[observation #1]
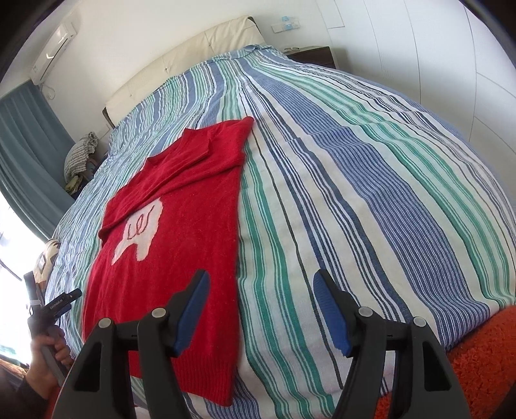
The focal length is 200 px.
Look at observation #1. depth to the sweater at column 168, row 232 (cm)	24.1
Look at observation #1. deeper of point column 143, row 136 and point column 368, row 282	point column 143, row 136
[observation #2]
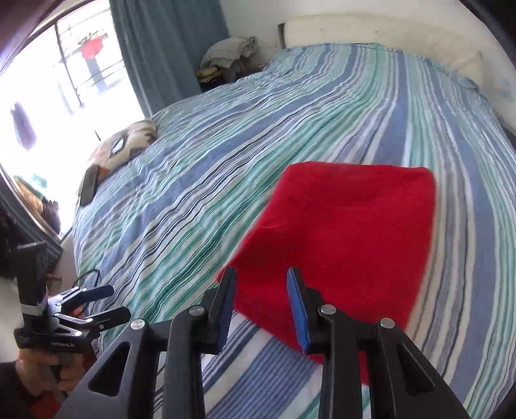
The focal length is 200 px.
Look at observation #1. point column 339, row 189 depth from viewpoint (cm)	18.6
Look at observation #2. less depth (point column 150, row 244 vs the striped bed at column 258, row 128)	point column 150, row 244
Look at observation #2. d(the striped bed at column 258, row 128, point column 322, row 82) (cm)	59.0
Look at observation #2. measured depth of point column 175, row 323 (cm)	6.2
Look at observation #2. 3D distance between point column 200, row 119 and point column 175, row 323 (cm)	72.5
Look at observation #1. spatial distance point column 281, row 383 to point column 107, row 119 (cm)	248.4
